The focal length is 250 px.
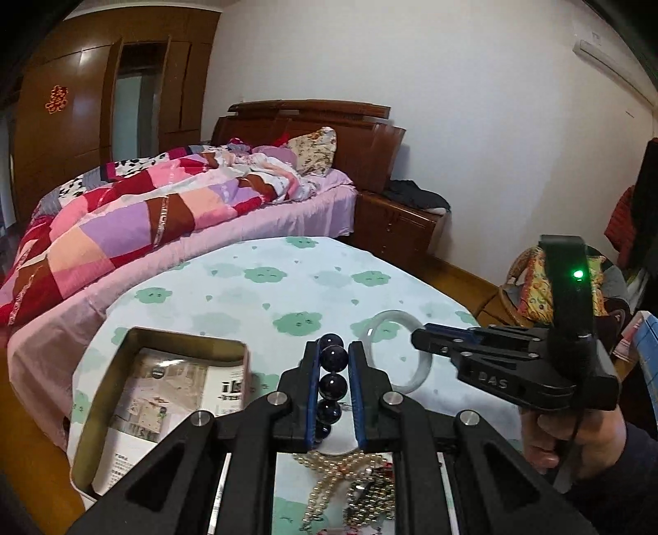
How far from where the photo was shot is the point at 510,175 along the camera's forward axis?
47.58 inches

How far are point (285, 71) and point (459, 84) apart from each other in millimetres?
1528

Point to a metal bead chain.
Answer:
(370, 502)

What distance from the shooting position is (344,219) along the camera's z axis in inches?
58.22

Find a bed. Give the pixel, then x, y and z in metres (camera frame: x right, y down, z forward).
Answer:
(144, 214), at (-0.619, -0.228, 0.647)

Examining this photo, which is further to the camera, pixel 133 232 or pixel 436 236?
pixel 436 236

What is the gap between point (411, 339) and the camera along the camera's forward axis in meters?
0.209

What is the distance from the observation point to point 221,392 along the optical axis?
0.751ft

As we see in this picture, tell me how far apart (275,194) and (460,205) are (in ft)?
3.925

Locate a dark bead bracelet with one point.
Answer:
(330, 385)

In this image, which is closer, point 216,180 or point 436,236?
point 216,180

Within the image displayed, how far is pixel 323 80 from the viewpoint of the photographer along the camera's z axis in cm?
157.3

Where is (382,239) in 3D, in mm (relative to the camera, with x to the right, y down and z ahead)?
(314, -270, 1522)

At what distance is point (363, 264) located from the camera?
0.471m

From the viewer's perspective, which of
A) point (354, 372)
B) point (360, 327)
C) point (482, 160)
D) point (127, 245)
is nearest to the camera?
point (354, 372)

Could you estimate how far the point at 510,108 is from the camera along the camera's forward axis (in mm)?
996

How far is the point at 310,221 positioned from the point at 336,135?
79.2cm

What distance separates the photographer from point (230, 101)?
2166 millimetres

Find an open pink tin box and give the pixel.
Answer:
[123, 354]

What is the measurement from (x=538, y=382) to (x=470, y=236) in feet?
5.649

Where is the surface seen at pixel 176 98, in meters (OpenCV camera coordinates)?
(-1.875, -2.237, 1.988)
